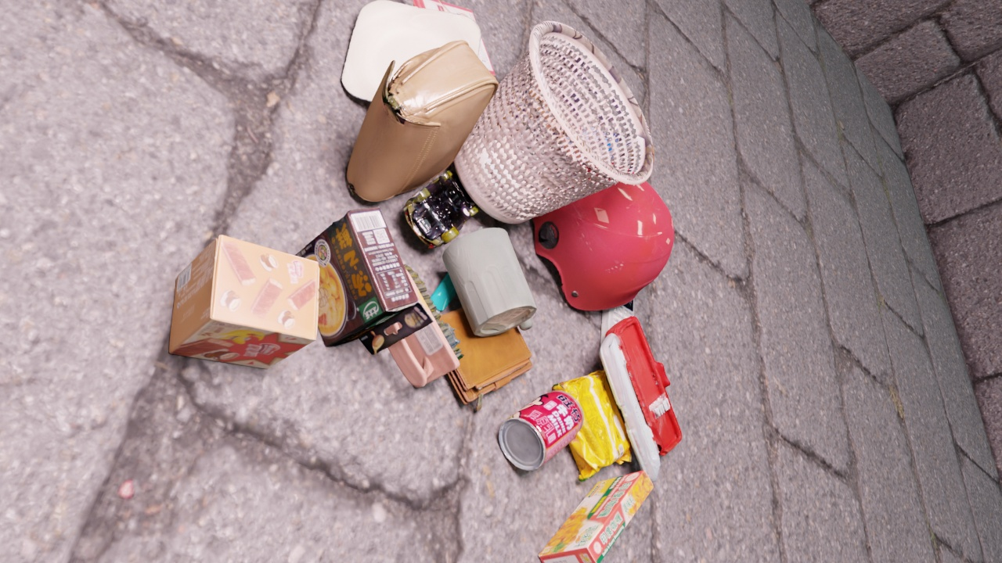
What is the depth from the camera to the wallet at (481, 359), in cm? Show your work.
Edges: (461, 309), (461, 404)
Actual span across the view: about 11.4 cm
Span in the image = 404 - 309 = 95 px
Focal length: about 720 px
Distance = focal length * actual span / span in the image = 720 * 11.4 / 95 = 86.4 cm
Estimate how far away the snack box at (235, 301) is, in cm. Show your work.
Edges: (172, 303), (319, 304)
Actual span across the view: about 12.9 cm
Span in the image = sqrt((319 - 172)^2 + (304 - 303)^2) = 147 px
Distance = focal length * actual span / span in the image = 720 * 12.9 / 147 = 63.2 cm
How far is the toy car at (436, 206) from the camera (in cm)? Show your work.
Edges: (412, 231), (465, 190)
Actual span across the view: about 8.3 cm
Span in the image = sqrt((465 - 412)^2 + (231 - 190)^2) = 67 px
Distance = focal length * actual span / span in the image = 720 * 8.3 / 67 = 89.2 cm
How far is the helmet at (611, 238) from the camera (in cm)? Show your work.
Edges: (538, 256), (664, 203)
Actual span across the view: about 19.8 cm
Span in the image = sqrt((664 - 538)^2 + (256 - 203)^2) = 137 px
Distance = focal length * actual span / span in the image = 720 * 19.8 / 137 = 104.1 cm
